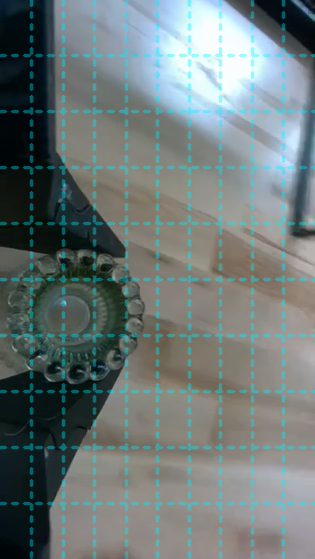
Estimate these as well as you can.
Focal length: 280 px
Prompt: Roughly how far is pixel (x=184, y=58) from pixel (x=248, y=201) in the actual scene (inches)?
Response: 5.1 inches

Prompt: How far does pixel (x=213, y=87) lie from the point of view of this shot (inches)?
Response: 9.5 inches

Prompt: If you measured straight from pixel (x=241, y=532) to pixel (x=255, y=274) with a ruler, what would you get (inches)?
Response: 7.6 inches

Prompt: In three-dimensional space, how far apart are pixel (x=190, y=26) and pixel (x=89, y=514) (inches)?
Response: 14.4 inches

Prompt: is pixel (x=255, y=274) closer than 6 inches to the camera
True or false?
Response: False

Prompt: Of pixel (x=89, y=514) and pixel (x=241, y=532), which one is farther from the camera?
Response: Pixel (x=241, y=532)

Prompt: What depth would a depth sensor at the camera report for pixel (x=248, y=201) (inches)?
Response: 9.6 inches

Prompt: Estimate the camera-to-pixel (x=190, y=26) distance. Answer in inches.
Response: 9.3 inches

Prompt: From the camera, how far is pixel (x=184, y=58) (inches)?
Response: 9.1 inches

